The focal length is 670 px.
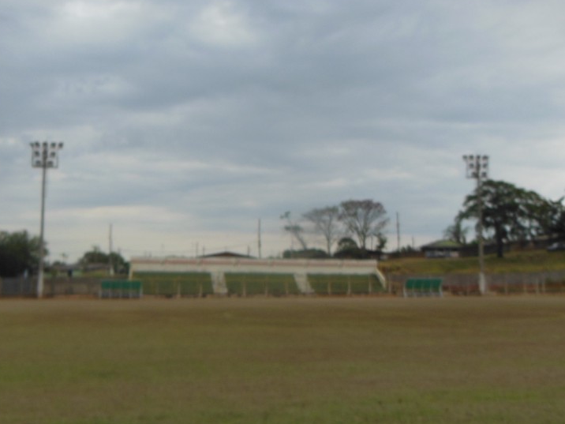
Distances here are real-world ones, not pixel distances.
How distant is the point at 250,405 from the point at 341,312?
20.8 m

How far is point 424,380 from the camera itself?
9540 mm

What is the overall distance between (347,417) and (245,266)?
65856mm

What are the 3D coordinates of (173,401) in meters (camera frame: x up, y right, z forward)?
(-2.30, -1.32, 8.06)

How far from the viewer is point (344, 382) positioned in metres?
9.44

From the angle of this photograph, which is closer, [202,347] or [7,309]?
[202,347]

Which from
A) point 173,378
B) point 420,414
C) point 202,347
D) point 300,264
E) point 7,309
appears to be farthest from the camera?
point 300,264

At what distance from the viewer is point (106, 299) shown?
49.2m

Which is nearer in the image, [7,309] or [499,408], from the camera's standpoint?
[499,408]

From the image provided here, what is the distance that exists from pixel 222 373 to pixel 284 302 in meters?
32.3

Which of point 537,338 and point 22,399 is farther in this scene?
point 537,338

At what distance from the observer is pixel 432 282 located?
55857 mm

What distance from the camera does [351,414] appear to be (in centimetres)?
726

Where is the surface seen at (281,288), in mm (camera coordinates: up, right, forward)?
(-7252, -115, 63162)

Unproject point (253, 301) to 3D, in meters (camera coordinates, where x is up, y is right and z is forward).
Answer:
(-5.85, -1.89, 43.70)

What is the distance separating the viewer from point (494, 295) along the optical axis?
166 ft

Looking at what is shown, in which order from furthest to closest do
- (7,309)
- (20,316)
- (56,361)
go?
(7,309) > (20,316) > (56,361)

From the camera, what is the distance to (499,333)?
16951 mm

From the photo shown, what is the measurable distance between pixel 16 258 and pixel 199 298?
2700 centimetres

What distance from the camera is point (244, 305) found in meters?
36.5

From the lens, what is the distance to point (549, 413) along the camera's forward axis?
7179 millimetres

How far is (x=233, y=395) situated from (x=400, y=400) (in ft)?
6.85

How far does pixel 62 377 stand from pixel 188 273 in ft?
191
